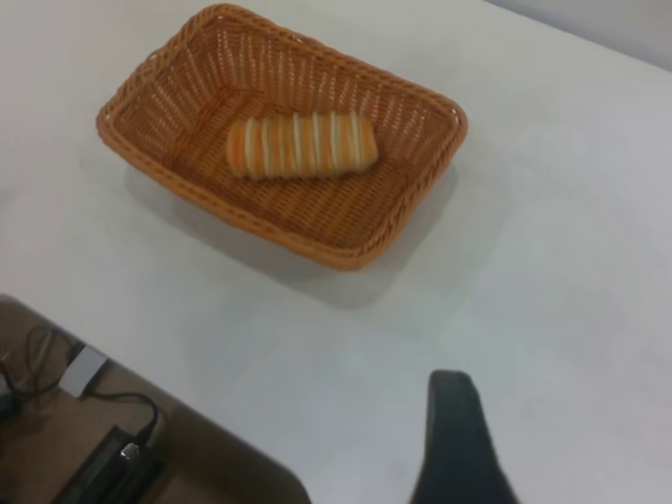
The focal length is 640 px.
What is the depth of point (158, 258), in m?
0.61
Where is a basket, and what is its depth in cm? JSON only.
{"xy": [137, 114], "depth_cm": 59.9}
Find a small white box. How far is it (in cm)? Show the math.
Position in the image: (81, 369)
Opposite edges: (71, 363), (92, 379)
Span in the image = √((92 - 71)² + (379 - 363)²) = 26 px
True span ≈ 6.3 cm
Distance = focal length · true span / span in the image = 640 · 6.3 / 26 = 155.1 cm
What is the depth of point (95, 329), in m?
0.58
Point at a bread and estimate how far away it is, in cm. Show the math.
Position in the image: (301, 145)
Opposite edges: (226, 148), (376, 142)
Span in the image = √((376 - 226)² + (148 - 142)²) = 150 px
True span ≈ 14.2 cm
Distance = focal length · true span / span in the image = 640 · 14.2 / 150 = 60.6 cm
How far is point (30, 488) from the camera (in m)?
1.37
